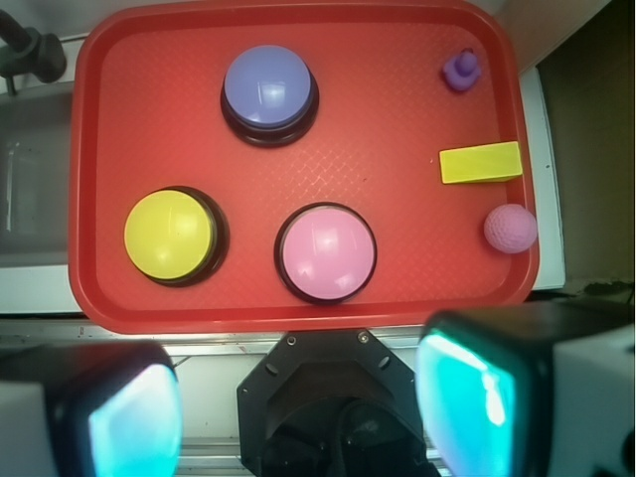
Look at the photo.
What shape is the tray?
The tray is a rectangle with rounded corners.

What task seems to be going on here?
It isn't clear yet, but the gripper may be about to press a button or pick up one of the small items on the tray.

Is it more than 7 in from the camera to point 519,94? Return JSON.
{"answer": true}

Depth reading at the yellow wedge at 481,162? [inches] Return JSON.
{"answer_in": 11.3}

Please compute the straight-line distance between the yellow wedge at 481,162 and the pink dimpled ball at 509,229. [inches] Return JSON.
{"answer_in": 2.5}

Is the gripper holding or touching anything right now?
No, the gripper's jaws are open and there is nothing between them.

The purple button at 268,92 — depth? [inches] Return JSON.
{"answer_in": 10.6}

